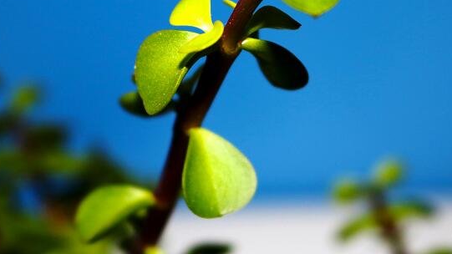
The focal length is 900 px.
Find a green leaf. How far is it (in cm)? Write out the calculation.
Location: (215, 175)
Endpoints: (200, 128), (227, 213)
Apparent size = √((227 − 200)² + (213 − 128)²) = 89 px
Real size ≈ 1.5 cm
Depth = focal length × real size ÷ apparent size = 900 × 1.5 ÷ 89 = 15.2 cm
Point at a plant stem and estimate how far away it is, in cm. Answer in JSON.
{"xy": [197, 117], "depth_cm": 15.3}
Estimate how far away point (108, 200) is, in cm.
16.4
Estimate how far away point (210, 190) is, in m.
0.146
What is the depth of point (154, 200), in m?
0.162
